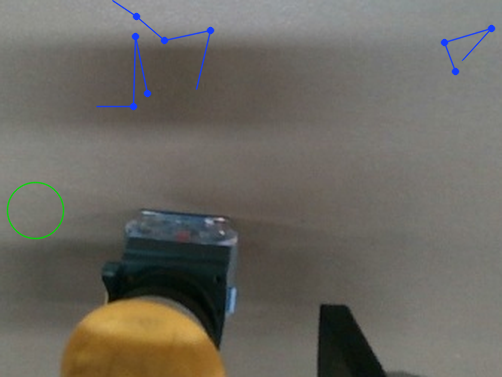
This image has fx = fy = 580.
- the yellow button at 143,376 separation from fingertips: 4cm
